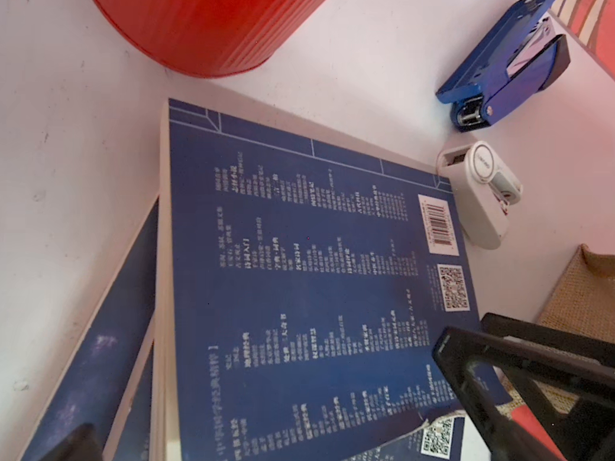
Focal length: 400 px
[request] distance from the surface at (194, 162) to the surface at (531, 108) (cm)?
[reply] 32.2 centimeters
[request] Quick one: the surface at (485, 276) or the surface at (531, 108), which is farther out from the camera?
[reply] the surface at (531, 108)
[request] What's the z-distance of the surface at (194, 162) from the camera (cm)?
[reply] 14.9 centimeters
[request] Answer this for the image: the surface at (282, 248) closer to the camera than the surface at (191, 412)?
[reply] no
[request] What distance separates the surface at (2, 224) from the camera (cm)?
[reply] 14.0 centimeters
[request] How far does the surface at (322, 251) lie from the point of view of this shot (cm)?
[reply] 17.7 centimeters
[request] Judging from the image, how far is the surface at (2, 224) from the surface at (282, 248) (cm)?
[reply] 10.4 centimeters
